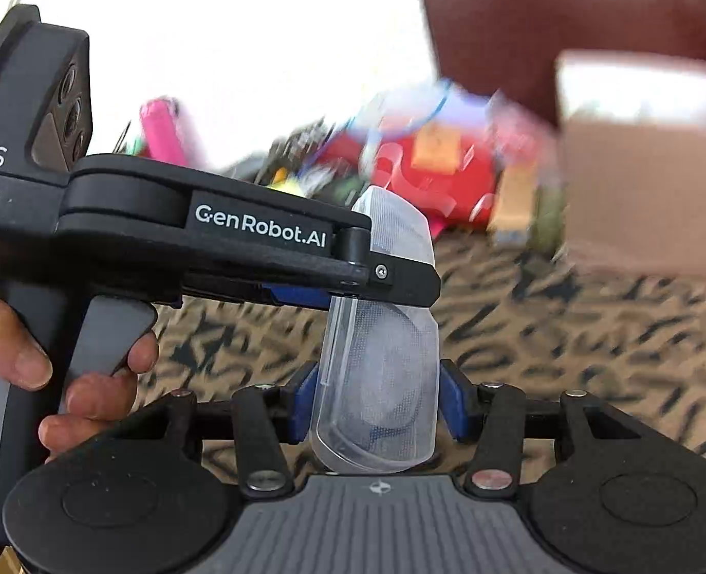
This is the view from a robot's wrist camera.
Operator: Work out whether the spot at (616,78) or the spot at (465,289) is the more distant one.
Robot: The spot at (616,78)
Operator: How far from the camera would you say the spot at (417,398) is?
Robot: 5.1 inches
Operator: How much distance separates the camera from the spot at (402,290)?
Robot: 4.9 inches
